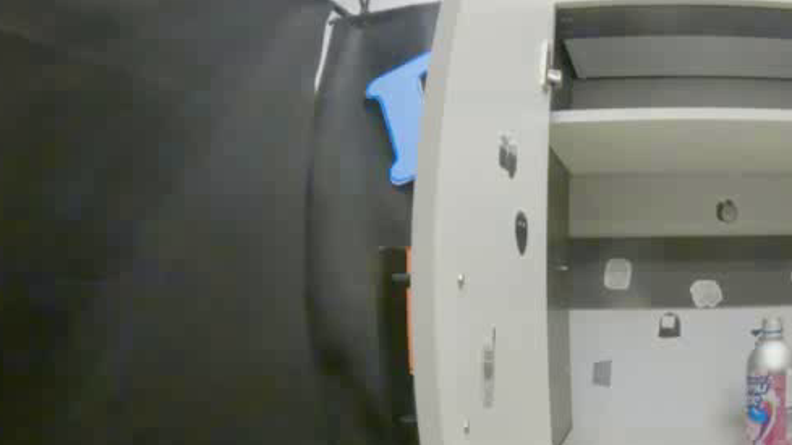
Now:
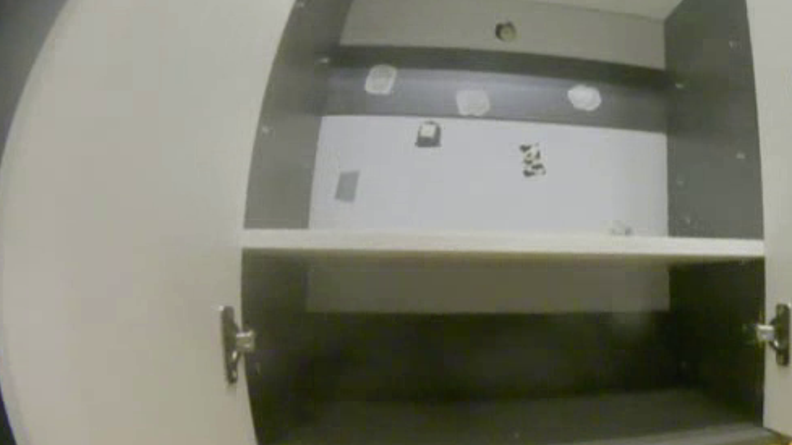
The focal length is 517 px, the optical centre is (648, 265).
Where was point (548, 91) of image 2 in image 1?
[773, 274]
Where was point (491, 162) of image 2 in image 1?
[726, 346]
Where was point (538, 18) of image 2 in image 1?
[754, 191]
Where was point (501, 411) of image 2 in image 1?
out of view
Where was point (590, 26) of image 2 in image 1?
out of view
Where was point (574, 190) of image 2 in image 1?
out of view
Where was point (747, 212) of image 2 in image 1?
out of view
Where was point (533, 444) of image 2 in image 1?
out of view
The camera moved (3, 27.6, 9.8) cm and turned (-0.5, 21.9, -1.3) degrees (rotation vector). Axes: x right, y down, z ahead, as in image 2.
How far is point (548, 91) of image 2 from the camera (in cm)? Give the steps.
Same point in image 1: (773, 274)
Lens distortion: too large to triangulate
Estimated depth: about 65.8 cm
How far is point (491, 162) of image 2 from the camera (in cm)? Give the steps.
Same point in image 1: (726, 346)
Lens distortion: too large to triangulate
Estimated depth: about 62.5 cm
